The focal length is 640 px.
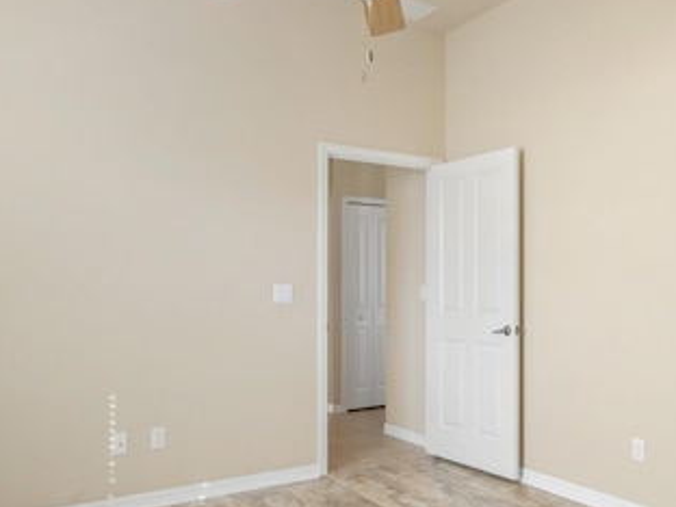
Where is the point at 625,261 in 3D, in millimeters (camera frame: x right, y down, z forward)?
(1585, 41, 3336)

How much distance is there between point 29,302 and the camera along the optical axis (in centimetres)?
361

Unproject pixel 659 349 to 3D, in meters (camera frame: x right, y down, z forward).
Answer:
(1.68, 0.50, 3.10)

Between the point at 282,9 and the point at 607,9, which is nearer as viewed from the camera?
the point at 607,9

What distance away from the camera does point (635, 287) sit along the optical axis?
3261 mm

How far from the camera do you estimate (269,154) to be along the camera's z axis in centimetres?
424

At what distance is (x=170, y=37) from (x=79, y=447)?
2336 mm

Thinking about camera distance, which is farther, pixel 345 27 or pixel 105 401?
pixel 345 27

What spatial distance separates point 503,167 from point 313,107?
4.33 feet

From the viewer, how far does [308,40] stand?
439cm

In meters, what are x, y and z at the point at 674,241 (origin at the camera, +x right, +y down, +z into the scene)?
(1.72, -0.06, 3.05)

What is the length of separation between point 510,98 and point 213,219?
208 centimetres

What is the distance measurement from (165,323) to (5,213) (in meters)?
0.96

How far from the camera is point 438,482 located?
4.05m

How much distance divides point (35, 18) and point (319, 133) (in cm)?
164

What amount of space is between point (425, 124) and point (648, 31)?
184 cm

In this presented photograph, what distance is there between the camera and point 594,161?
356 cm

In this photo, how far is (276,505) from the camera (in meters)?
3.73

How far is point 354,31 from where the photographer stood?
178 inches

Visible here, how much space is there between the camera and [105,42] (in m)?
3.85

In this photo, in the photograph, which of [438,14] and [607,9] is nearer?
[607,9]
